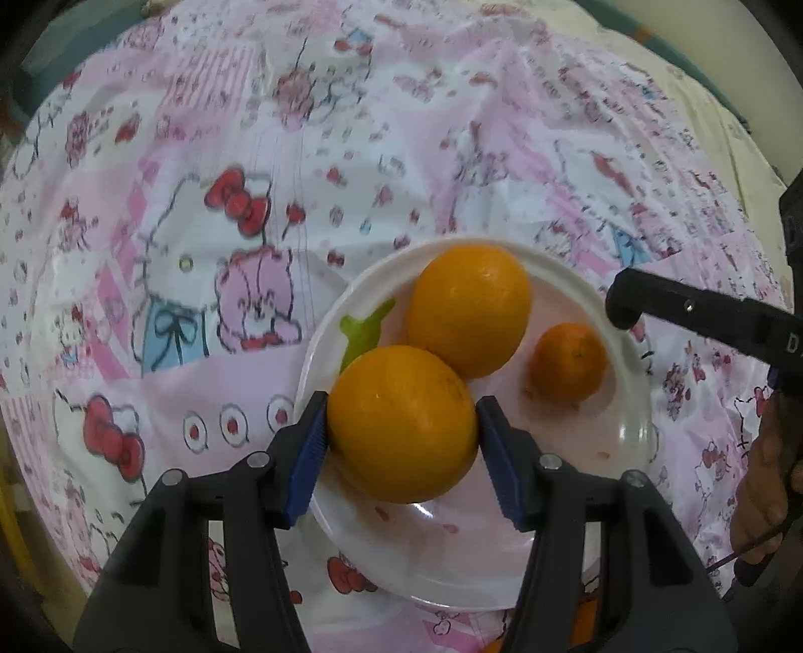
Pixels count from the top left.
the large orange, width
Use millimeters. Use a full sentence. The true width of the large orange is 53 mm.
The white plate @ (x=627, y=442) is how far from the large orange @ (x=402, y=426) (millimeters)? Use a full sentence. Between the large orange and the white plate, the distance is 150 mm.
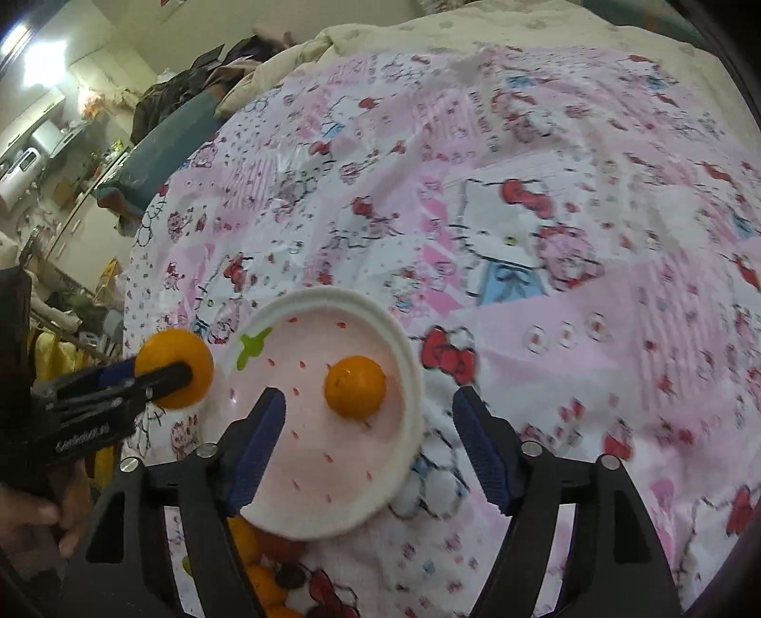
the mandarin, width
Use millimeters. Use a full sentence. The true width of the mandarin is 43 mm.
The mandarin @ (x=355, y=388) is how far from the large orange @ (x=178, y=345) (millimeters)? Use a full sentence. Between the large orange and the mandarin, the distance is 127 mm.
